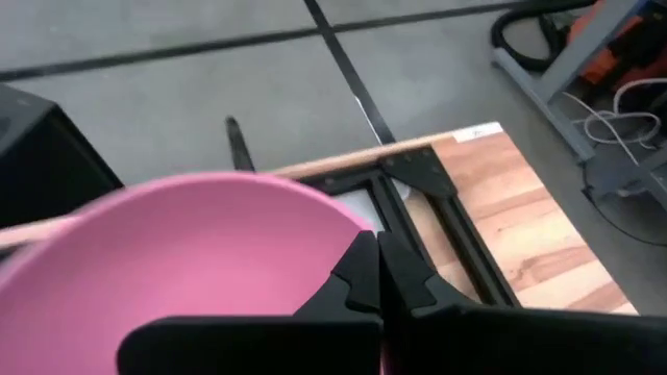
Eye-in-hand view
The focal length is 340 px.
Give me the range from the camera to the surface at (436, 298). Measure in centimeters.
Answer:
6.5 centimeters
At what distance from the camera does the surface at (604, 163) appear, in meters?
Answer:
1.304 meters
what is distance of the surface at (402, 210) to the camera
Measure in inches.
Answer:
10.0 inches
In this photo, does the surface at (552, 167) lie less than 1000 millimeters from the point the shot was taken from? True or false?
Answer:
False
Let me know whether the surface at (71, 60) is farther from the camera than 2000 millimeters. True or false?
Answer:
False
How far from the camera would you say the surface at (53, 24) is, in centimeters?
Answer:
136.9 centimeters
